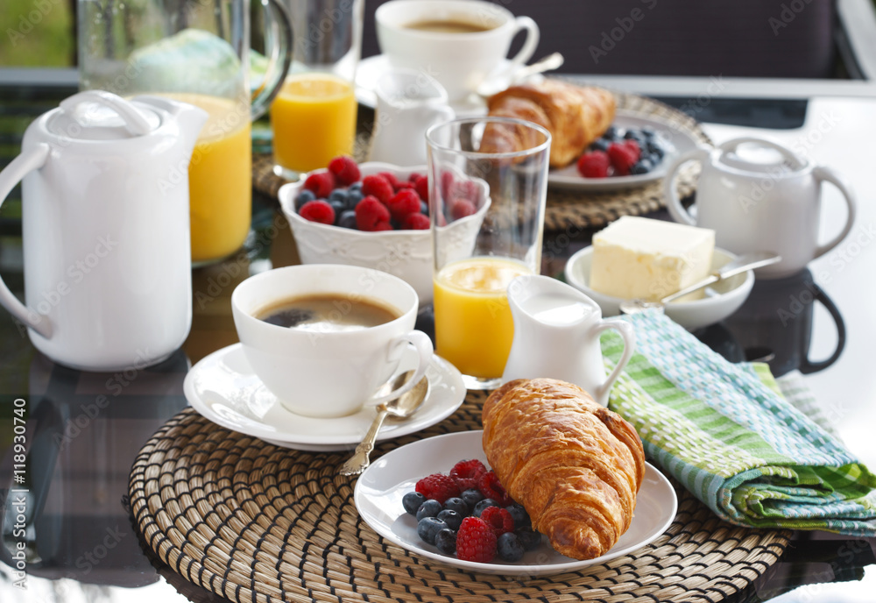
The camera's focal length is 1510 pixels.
Euclidean the plate of berries at (482, 510)–the glass of orange juice at (505, 237) (centimeters) ... 24.4
the woven round mat at (561, 201) vs the white saucer in background at (307, 433) bigger ... woven round mat
the white oval plate at (469, 444) length estimate (centimeters) ... 17.0
longest side of the plate of berries at (482, 510) (centimeters) ... 16.5
